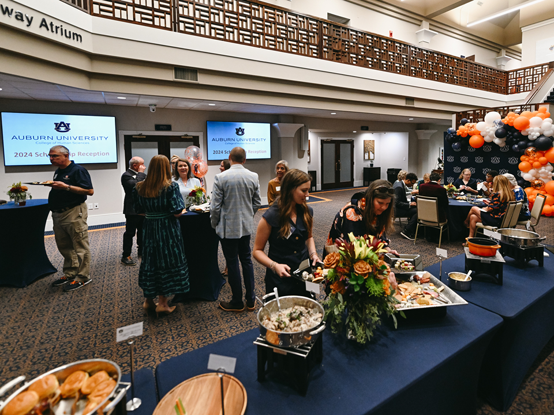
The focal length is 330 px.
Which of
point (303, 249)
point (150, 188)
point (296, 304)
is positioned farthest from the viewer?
point (150, 188)

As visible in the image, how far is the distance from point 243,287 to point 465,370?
9.63 feet

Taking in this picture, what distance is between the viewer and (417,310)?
1.55 meters

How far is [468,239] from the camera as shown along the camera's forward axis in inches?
89.0

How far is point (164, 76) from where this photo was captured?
573cm

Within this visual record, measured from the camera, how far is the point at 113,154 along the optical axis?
7.75m

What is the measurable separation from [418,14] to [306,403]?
15.6 metres

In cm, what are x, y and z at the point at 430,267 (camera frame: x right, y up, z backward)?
(112, -43, -227)

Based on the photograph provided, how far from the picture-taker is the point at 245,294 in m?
3.68

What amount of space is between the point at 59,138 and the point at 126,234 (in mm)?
3656

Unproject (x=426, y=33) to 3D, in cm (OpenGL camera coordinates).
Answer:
(622, 720, -1293)

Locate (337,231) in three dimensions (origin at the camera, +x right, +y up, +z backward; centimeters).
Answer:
(42, -17, -222)

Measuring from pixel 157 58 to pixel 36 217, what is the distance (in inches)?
120

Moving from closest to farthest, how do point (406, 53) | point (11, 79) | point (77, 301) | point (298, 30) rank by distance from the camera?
point (77, 301) < point (11, 79) < point (298, 30) < point (406, 53)

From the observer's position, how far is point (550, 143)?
23.0ft

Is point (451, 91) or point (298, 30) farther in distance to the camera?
point (451, 91)

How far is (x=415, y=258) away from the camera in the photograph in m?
2.06

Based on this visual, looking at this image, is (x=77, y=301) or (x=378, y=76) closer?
(x=77, y=301)

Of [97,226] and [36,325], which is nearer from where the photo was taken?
[36,325]

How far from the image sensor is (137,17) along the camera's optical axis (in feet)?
26.7

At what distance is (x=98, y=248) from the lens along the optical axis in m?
5.86

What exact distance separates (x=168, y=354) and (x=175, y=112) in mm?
6862

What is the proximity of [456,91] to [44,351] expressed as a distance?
11.5 metres
